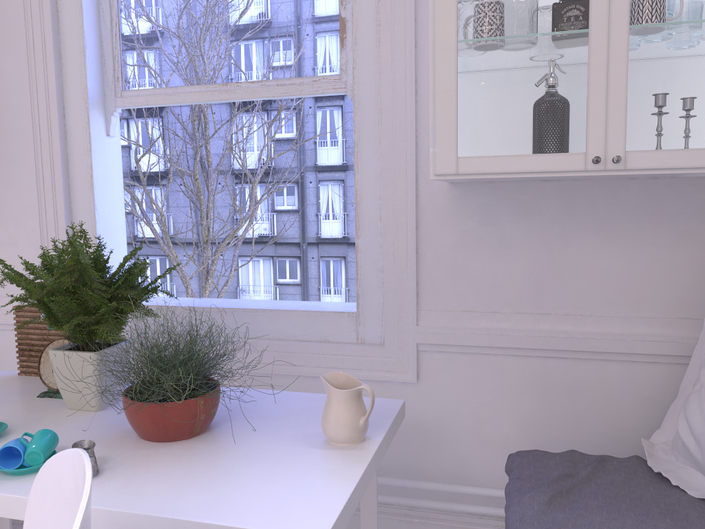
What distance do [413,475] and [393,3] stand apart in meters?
1.53

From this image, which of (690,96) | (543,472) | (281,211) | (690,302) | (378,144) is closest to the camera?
(690,96)

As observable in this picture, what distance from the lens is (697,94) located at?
53.5 inches

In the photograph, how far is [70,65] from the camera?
2.27 metres

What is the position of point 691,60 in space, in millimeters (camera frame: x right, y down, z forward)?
(752, -453, 1354)

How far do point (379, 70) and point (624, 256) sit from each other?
95cm

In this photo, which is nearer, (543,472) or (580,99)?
(580,99)

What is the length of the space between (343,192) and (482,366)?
3.68 m

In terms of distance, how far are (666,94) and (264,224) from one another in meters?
4.59

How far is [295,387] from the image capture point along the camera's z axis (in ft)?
7.00

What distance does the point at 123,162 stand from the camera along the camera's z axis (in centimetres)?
603

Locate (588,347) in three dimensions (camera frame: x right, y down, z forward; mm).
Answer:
(710, 249, 1834)

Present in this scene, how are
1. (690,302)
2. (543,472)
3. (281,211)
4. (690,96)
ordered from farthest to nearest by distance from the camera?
1. (281,211)
2. (690,302)
3. (543,472)
4. (690,96)

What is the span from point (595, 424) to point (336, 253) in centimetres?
382

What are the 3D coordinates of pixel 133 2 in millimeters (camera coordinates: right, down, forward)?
(-826, -987, 2301)

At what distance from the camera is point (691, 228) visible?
1.75 meters

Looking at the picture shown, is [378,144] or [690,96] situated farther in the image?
[378,144]

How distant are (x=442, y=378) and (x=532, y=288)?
411mm

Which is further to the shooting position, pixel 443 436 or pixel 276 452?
pixel 443 436

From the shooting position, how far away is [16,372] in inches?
82.1

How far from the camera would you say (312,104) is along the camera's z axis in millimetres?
5453

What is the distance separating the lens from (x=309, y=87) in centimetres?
214

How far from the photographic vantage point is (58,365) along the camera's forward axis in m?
1.67
